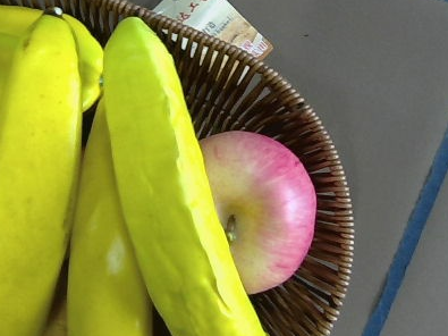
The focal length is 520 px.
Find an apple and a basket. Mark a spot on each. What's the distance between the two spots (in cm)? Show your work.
Apple: at (264, 192), depth ≈ 24.5 cm
Basket: at (234, 92), depth ≈ 30.7 cm
Offset in the image plane ≈ 5.2 cm
Depth offset = 30.7 − 24.5 = 6.2 cm
Total distance = √(offset in the image plane² + depth offset²) = √(5.2² + 6.2²) = 8.1 cm
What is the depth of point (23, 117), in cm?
22.2
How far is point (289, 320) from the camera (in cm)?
29.3
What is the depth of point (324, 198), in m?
0.29
